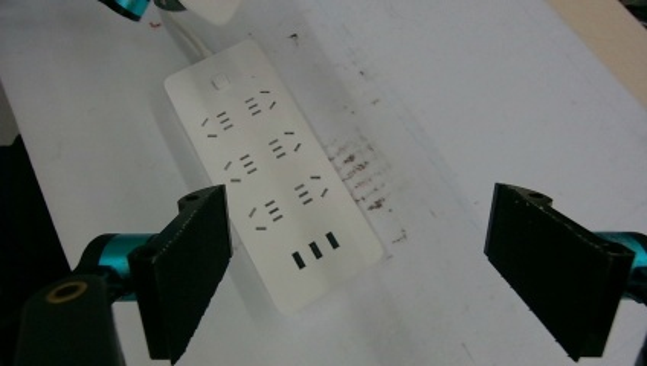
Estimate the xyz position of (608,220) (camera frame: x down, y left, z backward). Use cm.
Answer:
(3.0, -23.3, -26.7)

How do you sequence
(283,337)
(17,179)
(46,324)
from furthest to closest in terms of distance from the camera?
(17,179) → (283,337) → (46,324)

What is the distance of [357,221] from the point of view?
0.786ft

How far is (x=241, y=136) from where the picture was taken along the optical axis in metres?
0.259

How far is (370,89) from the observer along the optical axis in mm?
302

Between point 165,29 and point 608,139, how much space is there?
16.50 inches

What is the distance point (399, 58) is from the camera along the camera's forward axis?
0.311 m

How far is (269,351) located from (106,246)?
0.200 metres

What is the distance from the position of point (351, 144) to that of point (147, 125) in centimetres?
18.1

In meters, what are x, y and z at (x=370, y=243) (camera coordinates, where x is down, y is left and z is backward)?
(0.042, -0.034, -0.235)

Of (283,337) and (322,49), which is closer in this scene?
(283,337)

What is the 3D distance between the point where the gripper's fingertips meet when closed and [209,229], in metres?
0.046

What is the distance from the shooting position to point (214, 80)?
27.2 centimetres

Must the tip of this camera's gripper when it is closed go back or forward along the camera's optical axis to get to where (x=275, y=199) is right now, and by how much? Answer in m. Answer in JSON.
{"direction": "forward", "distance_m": 0.133}

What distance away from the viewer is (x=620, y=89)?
303 millimetres

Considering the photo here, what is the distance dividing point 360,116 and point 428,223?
0.108 metres

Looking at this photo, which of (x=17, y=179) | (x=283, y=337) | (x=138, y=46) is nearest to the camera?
(x=283, y=337)

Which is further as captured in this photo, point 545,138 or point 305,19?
point 305,19

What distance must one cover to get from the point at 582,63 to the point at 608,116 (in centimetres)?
5.7

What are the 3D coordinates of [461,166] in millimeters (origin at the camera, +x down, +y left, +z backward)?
(-14, -119, -281)

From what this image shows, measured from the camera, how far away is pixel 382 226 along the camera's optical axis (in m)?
0.267

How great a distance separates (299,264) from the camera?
0.760 feet

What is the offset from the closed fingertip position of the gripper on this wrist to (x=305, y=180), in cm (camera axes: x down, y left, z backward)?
(-1.1, 2.1, -13.6)

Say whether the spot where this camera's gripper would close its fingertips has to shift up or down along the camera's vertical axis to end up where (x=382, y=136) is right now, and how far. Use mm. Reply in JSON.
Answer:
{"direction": "up", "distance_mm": 50}

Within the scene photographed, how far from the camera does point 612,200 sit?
272mm

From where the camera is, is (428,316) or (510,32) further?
(510,32)

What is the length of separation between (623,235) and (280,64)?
285 mm
